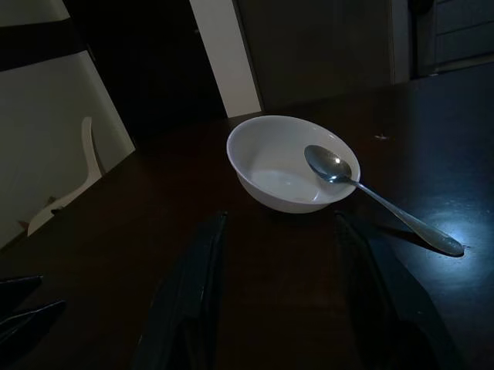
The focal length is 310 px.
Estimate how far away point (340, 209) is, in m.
0.352
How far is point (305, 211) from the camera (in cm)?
32.9
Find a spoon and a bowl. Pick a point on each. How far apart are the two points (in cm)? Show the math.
Spoon: pixel (323, 161), depth ≈ 37.1 cm
Bowl: pixel (266, 146), depth ≈ 40.5 cm
Offset across the image ≈ 6.8 cm
Depth offset = 40.5 - 37.1 = 3.4 cm
Straight-line distance = √(offset across the image² + depth offset²) = √(6.8² + 3.4²) = 7.6 cm
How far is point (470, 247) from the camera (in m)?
0.256
